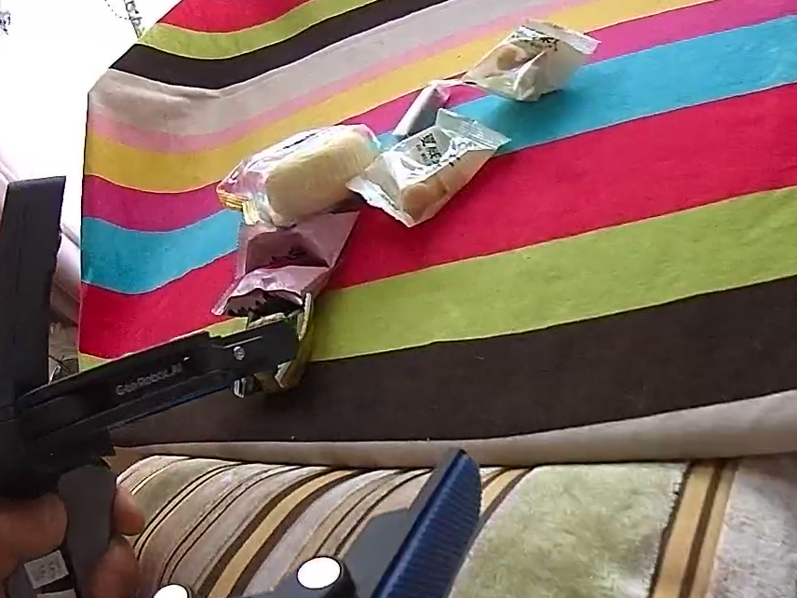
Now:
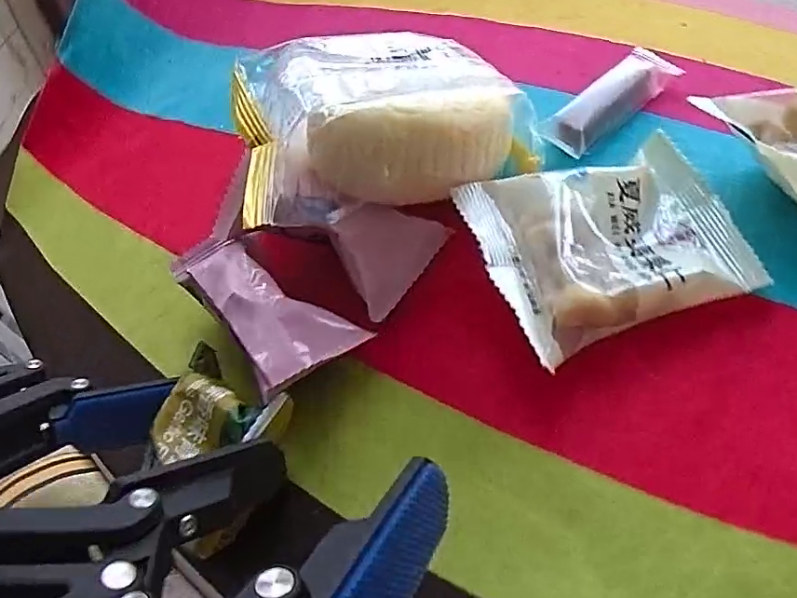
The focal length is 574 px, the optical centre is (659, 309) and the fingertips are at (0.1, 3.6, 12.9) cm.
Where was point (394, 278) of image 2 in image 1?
[336, 242]
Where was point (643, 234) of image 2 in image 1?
[442, 155]
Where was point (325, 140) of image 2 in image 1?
[274, 188]
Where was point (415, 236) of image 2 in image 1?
[343, 221]
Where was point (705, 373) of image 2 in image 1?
[488, 196]
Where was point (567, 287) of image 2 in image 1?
[403, 189]
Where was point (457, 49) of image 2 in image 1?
[329, 129]
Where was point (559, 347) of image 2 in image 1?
[412, 219]
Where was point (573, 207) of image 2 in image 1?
[400, 159]
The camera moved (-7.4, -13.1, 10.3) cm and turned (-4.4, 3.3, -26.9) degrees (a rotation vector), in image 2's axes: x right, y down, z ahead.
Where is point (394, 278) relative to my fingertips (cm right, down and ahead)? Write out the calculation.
Same point in image 1: (336, 242)
Lens distortion: too large to triangulate
Depth ≈ 16.5 cm
Right of the camera ≈ -8.3 cm
Down from the camera ≈ -1.0 cm
From the fingertips = (right, down, depth) - fingertips = (-8.3, -1.0, 16.5) - (0.1, 3.6, 12.9) = (-8.4, -4.6, 3.6) cm
Would the fingertips close on that exact spot? no
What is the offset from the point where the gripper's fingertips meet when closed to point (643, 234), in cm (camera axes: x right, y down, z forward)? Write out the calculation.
Same point in image 1: (442, 155)
Lens distortion: too large to triangulate
Depth ≈ 17.3 cm
Right of the camera = (x - centre x) · depth / focal length = (643 - 659) · 17.3 / 574 = -0.5 cm
Down from the camera = (y - centre y) · depth / focal length = (234 - 309) · 17.3 / 574 = -2.3 cm
From the fingertips = (right, down, depth) - fingertips = (-0.5, -2.3, 17.3) - (0.1, 3.6, 12.9) = (-0.6, -5.9, 4.4) cm
Would the fingertips close on that exact spot? no
